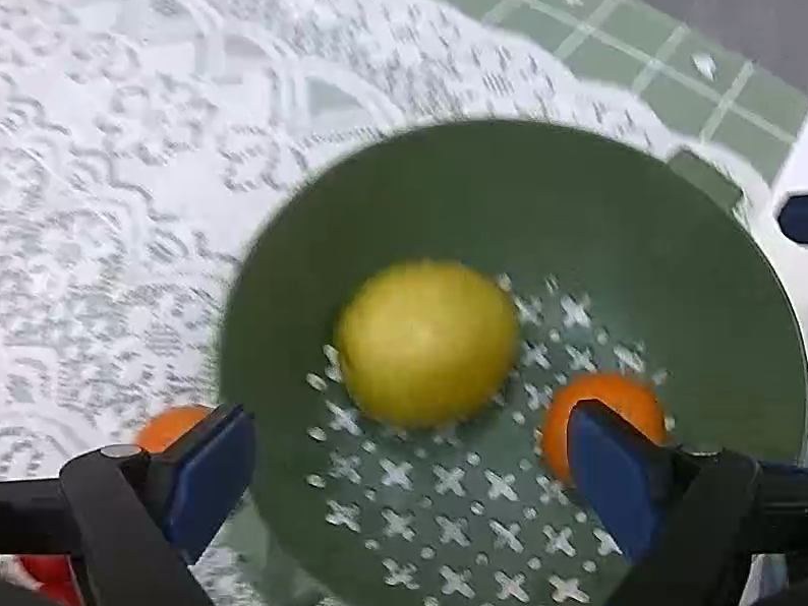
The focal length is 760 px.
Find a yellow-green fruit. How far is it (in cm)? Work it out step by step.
Position in the image: (427, 343)
Endpoints: (338, 364), (519, 321)
Apparent size = sqrt((519 - 338)**2 + (364 - 321)**2) = 186 px
Actual size ~ 6.9 cm
Distance = focal length * actual size / apparent size = 760 * 6.9 / 186 = 28.2 cm
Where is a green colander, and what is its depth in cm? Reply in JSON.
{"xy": [611, 208], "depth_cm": 29.8}
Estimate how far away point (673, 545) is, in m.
0.077
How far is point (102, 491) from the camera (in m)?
0.090
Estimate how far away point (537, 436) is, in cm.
29.7
